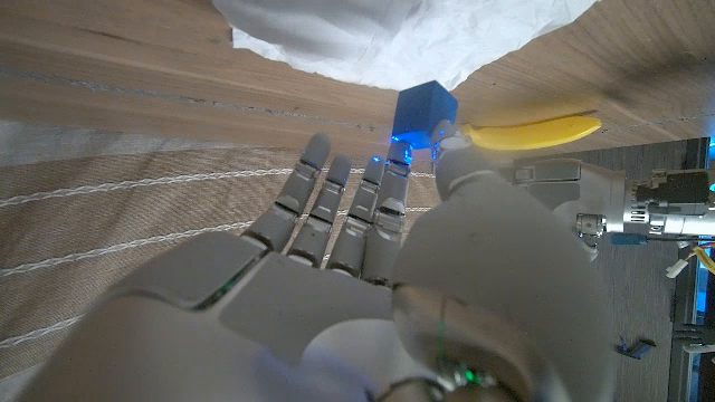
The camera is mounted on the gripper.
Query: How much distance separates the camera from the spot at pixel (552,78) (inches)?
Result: It's about 9.5 inches away.
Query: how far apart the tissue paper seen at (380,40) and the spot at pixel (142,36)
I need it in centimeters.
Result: approx 16.8 centimeters
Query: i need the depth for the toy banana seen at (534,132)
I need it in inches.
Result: 14.9 inches.
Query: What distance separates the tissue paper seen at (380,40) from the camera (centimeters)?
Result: The tissue paper seen at (380,40) sits about 17.1 centimeters away.
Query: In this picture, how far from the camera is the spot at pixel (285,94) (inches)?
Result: Looks like 10.9 inches.
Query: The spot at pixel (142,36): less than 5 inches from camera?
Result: no
